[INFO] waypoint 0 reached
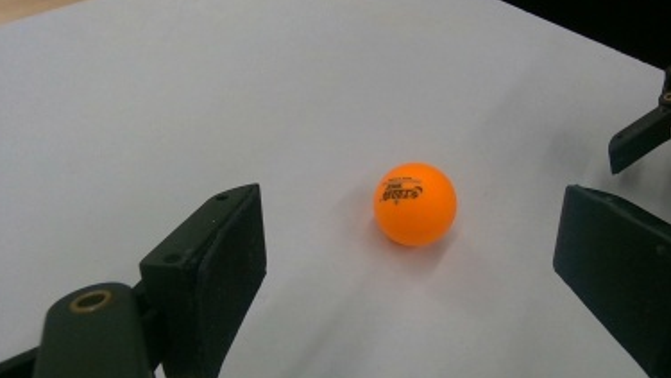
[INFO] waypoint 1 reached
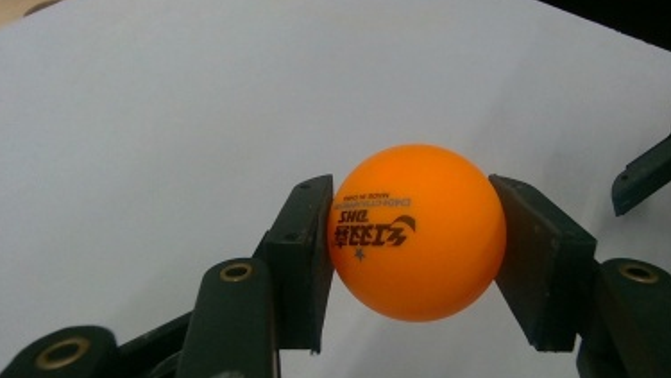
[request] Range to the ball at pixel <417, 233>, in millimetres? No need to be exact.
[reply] 82 millimeters
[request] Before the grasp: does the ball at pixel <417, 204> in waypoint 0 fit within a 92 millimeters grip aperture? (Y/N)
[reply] Y
